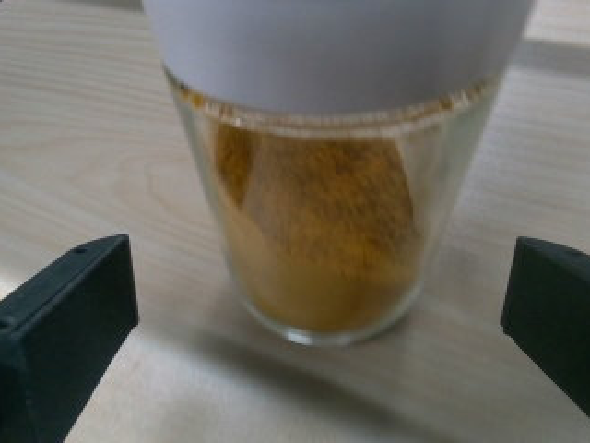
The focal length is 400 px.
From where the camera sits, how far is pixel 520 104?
8.59 inches

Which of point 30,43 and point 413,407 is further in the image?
point 30,43

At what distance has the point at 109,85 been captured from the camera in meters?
0.25

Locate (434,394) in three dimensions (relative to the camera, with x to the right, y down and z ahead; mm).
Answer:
(44, 55, 128)

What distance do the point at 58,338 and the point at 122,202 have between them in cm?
12.9

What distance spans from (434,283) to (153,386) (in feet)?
0.35

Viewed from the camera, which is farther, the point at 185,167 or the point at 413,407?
the point at 185,167

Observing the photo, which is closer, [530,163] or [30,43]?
[530,163]

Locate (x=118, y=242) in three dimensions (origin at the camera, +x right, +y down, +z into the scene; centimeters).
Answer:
(-3.8, 0.5, 8.4)

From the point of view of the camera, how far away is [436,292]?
0.497ft

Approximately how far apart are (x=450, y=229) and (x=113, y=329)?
0.14 m

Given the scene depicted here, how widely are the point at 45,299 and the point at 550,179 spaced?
199 mm

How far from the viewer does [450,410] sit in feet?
0.41

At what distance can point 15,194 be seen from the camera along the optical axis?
0.19 meters

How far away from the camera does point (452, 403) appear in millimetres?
126

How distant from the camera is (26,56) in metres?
0.28

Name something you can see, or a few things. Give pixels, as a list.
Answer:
- glass spice jar [327, 222]

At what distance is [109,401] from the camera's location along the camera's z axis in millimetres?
129
